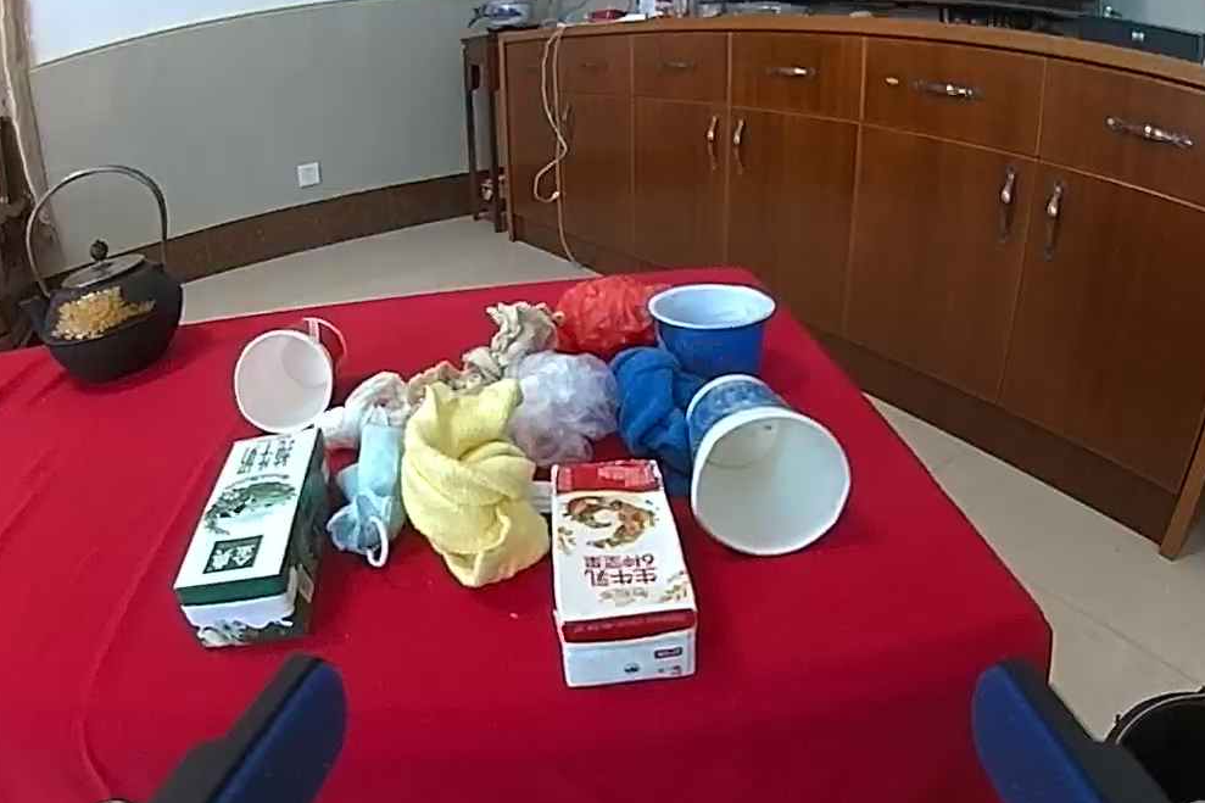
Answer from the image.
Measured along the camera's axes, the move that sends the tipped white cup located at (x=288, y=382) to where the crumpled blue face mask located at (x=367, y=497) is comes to 0.106 m right, 0.070 m down and 0.112 m back.
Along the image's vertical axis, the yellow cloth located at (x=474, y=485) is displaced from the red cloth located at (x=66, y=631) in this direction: up.
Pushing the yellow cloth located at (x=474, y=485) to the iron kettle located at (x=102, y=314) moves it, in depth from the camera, farther
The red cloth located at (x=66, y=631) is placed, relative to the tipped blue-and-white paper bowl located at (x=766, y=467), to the left in this shot.
